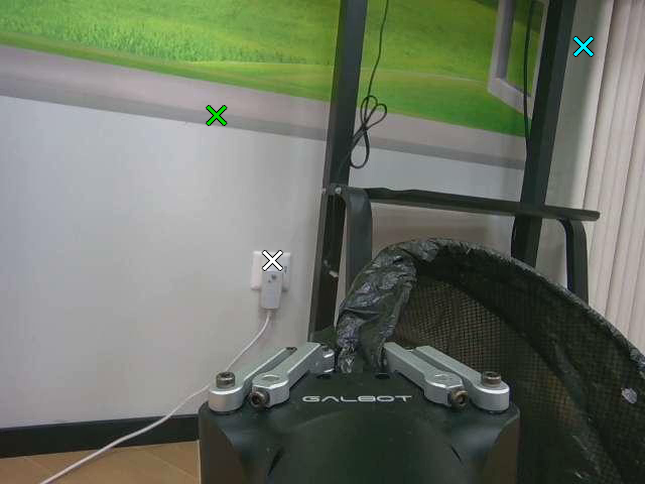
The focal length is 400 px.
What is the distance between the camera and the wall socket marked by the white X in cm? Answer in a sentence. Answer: The distance from the camera to the wall socket marked by the white X is 88.8 centimetres.
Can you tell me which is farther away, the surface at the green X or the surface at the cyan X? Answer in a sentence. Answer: Between the surface at the green X and the surface at the cyan X, the greater distance from the camera belongs to the surface at the cyan X.
